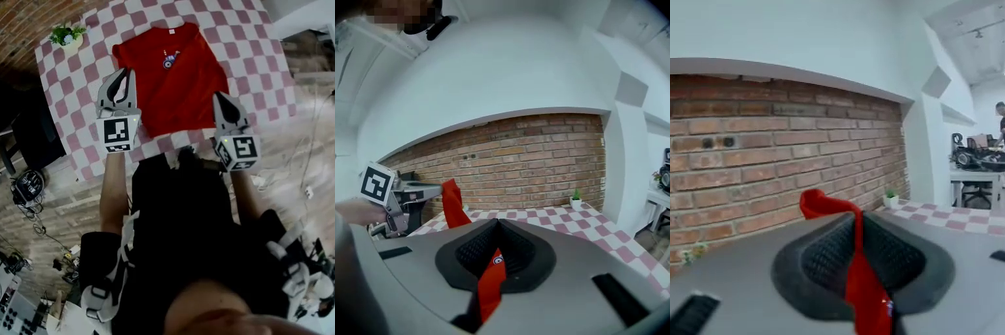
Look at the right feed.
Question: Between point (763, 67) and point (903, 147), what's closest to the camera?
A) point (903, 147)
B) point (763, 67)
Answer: B

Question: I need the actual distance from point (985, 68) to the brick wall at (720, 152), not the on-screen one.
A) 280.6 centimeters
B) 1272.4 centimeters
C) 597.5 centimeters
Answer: C

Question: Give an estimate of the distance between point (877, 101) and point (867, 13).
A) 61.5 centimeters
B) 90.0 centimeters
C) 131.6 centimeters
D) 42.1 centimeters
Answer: A

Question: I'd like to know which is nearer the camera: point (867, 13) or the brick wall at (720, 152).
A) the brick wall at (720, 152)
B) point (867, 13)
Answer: A

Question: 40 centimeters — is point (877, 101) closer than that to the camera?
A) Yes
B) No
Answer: B

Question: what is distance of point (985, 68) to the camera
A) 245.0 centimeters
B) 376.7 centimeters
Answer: A

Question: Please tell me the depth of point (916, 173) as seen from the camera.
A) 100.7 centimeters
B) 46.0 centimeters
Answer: A

